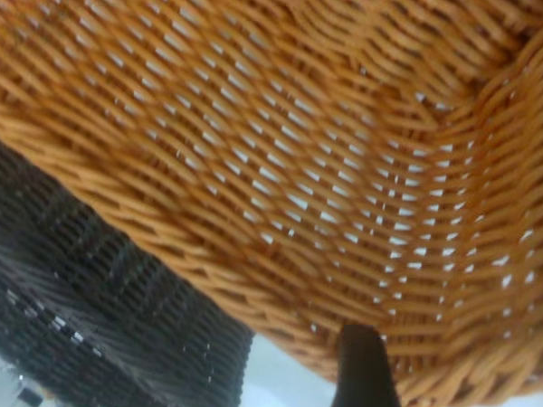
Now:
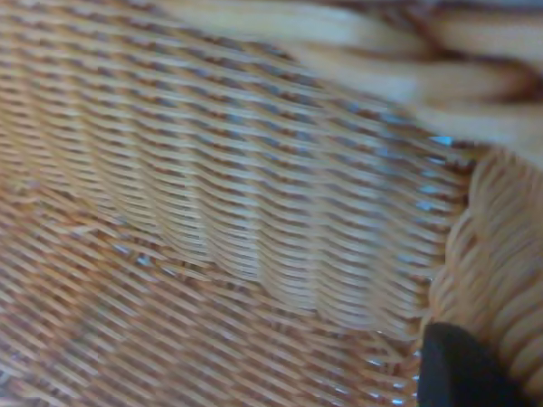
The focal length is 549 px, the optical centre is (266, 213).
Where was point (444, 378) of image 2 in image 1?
on the gripper
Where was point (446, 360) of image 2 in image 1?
on the gripper
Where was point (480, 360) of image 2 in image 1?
on the gripper
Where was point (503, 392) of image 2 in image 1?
on the gripper
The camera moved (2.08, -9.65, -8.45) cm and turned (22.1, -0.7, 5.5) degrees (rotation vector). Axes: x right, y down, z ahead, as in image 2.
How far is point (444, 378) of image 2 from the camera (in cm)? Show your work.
In image 1: it moves with the camera, so can't triangulate
Depth ≈ 10.3 cm
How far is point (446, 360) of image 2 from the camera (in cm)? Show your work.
In image 1: it moves with the camera, so can't triangulate
Depth ≈ 10.6 cm
